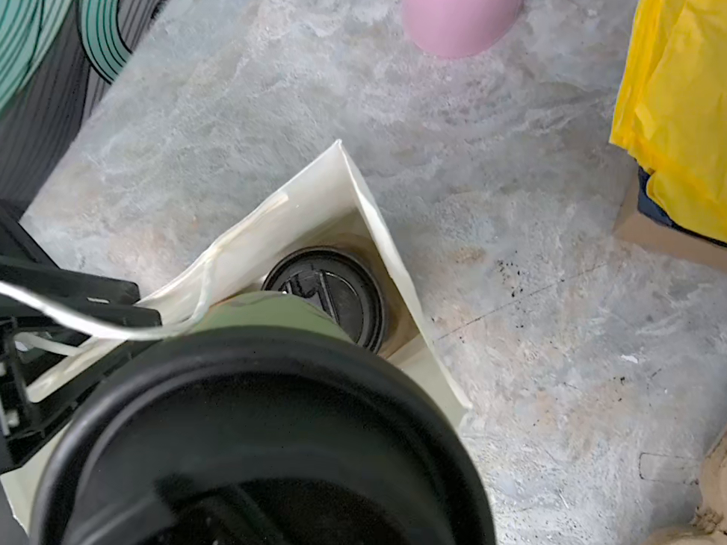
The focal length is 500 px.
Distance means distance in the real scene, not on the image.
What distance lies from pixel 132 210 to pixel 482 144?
14.16 inches

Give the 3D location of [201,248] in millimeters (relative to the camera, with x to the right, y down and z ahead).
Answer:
(-170, -23, 511)

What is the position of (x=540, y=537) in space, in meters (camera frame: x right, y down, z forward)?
(0.136, 0.198, 0.418)

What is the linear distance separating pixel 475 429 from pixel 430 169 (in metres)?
0.219

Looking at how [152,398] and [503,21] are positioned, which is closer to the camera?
[152,398]

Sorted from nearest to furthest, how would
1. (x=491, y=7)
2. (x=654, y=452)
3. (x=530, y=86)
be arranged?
(x=654, y=452) < (x=491, y=7) < (x=530, y=86)

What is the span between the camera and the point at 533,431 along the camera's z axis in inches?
17.13

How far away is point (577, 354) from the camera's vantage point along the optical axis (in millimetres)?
444

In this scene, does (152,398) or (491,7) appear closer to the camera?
(152,398)

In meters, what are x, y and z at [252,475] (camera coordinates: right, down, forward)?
(-0.016, 0.027, 0.068)

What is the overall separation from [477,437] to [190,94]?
0.438 meters

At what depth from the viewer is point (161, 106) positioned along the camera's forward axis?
553 millimetres

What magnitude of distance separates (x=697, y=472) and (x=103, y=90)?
71.0cm

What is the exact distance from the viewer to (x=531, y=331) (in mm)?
453

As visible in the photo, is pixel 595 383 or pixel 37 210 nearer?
pixel 595 383

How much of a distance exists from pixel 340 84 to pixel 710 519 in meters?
0.437

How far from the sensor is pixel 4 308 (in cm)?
16.0

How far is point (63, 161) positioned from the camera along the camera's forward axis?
0.559 metres

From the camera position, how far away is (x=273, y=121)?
528 millimetres

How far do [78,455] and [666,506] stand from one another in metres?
0.451

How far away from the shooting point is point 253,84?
54.1 centimetres

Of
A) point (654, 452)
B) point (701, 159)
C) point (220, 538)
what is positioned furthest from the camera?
point (654, 452)

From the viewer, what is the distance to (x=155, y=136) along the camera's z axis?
0.546 metres
